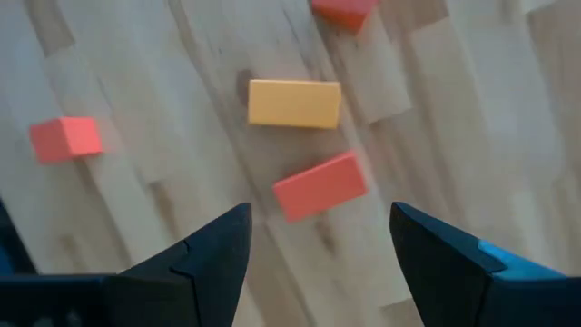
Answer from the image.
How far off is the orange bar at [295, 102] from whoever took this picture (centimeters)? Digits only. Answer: 19
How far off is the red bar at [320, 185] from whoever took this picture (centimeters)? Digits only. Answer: 20
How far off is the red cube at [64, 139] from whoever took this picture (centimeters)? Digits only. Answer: 21
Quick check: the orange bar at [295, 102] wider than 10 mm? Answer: Yes
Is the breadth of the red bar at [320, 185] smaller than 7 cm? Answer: Yes
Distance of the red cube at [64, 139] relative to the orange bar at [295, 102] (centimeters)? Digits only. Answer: 17
